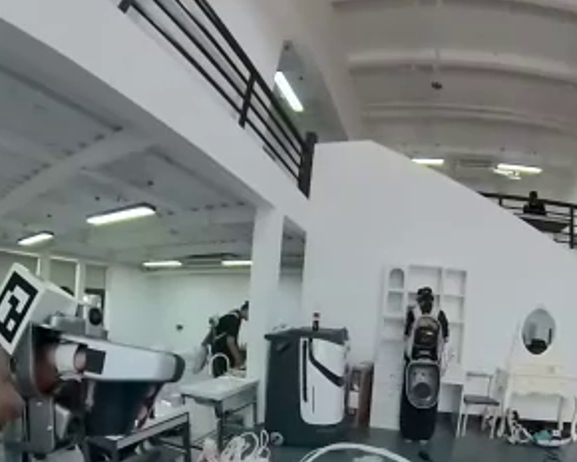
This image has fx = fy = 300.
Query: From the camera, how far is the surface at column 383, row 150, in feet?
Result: about 13.3 ft
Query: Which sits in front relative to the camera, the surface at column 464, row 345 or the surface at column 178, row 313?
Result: the surface at column 464, row 345
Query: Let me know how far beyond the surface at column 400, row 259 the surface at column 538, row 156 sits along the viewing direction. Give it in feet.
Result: about 9.8 ft
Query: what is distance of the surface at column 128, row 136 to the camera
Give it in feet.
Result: about 7.8 ft
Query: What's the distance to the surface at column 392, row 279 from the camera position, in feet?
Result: about 11.1 ft
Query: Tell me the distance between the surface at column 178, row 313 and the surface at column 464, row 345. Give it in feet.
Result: about 22.9 ft
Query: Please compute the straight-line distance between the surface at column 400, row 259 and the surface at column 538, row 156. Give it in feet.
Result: about 20.5 ft
